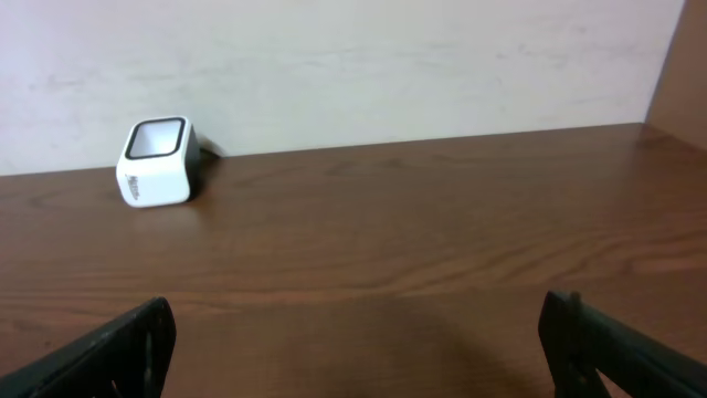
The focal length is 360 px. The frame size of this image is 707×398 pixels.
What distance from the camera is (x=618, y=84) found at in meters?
0.558

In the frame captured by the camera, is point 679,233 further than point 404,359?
Yes

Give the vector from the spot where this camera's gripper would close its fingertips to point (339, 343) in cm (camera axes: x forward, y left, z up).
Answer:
(18.0, 0.8, -7.7)

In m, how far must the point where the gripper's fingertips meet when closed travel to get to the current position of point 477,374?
0.193

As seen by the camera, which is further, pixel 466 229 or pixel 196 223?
pixel 196 223

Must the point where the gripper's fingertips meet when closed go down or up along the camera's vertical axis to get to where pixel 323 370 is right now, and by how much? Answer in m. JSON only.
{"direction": "down", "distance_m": 0.089}

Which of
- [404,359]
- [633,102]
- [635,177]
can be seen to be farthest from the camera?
[633,102]

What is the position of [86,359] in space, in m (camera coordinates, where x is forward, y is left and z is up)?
(0.066, 0.049, -0.030)

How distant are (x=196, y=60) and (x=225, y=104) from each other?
0.073 m

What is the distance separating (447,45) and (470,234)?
0.299 m

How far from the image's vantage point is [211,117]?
55.9 cm

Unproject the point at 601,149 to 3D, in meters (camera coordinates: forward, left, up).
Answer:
(0.518, -0.366, 0.070)

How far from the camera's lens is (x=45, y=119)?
0.551 meters

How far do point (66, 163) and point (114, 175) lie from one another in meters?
0.101

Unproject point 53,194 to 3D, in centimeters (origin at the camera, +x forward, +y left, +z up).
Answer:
(52.5, 43.9, 0.5)

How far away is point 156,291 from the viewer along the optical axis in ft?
1.110

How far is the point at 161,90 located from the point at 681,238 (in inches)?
26.17

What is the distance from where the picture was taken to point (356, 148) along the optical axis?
1.911 ft

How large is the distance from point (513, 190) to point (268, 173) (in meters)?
0.335

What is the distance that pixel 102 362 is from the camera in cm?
6.8

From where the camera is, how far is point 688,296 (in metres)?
0.286

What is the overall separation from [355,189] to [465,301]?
217 mm

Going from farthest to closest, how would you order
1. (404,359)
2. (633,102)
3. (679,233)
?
(633,102), (679,233), (404,359)

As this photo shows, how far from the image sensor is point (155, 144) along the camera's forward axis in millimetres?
472

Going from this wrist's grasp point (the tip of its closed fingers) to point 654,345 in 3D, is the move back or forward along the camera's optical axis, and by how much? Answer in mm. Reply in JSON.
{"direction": "back", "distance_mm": 29}

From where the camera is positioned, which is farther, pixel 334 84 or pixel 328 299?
pixel 334 84

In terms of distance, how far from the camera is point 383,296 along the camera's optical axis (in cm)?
31.0
